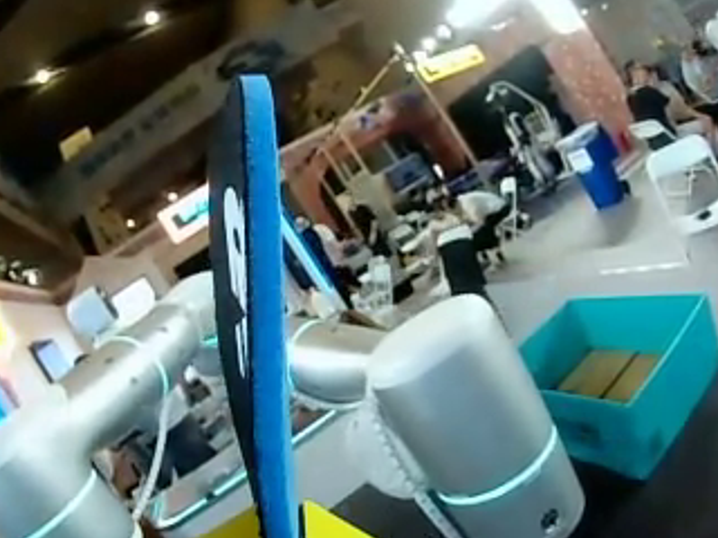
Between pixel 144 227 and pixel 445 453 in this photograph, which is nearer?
pixel 445 453

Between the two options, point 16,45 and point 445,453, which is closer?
point 445,453

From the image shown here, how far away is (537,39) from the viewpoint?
18.244ft

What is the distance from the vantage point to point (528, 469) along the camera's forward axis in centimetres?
26.8

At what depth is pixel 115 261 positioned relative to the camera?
245.16 inches

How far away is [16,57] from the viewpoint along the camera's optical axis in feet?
13.87

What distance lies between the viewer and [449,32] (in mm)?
5952

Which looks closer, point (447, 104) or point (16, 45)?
point (16, 45)

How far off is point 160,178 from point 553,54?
5.80 metres

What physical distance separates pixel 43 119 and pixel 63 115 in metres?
0.33

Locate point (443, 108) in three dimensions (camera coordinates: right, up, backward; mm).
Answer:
(1247, 2306, -6462)

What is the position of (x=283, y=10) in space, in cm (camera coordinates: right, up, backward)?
(-94.8, 386.0, -617.7)

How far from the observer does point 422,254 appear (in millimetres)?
5638

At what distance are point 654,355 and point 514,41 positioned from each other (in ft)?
20.49

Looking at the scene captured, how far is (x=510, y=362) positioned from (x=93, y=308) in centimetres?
209.0

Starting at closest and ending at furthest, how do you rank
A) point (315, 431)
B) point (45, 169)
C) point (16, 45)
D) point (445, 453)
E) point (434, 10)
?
point (445, 453)
point (315, 431)
point (16, 45)
point (434, 10)
point (45, 169)

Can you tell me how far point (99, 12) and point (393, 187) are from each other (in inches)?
182.62

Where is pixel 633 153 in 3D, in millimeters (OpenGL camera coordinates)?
(3525, 1552, -5178)

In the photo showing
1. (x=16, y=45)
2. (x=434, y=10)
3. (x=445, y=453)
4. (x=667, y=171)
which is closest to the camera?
(x=445, y=453)

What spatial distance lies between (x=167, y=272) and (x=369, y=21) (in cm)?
470.9

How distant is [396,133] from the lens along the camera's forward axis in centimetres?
667.8

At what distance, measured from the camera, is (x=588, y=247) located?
3.75 metres

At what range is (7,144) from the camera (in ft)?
17.03
